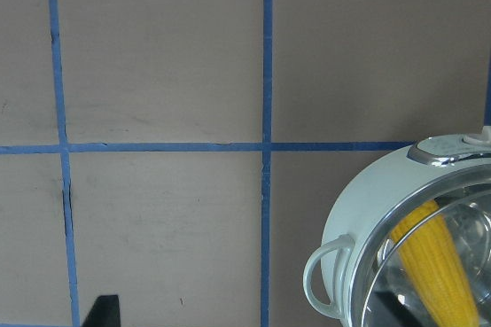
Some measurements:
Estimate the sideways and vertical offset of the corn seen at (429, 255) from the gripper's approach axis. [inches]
7.4 in to the right, 2.2 in down
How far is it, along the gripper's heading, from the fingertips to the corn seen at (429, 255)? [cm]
around 21.0 cm
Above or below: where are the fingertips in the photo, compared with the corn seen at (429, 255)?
below
